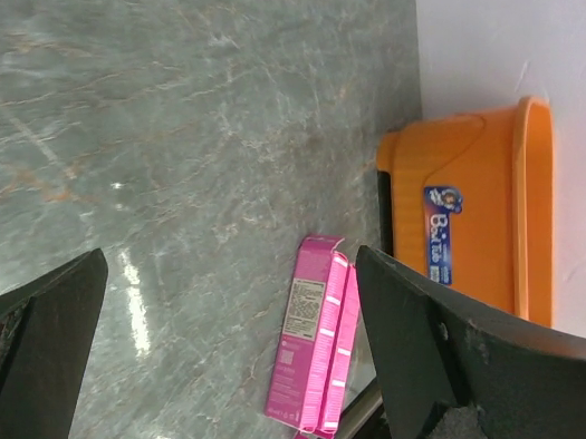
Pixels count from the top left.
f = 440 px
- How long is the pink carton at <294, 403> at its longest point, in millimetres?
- It measures roughly 175 millimetres.
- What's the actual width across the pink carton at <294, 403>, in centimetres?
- That'd be about 4.8 centimetres.
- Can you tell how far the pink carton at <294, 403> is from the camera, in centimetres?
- I'd say 38.2 centimetres.
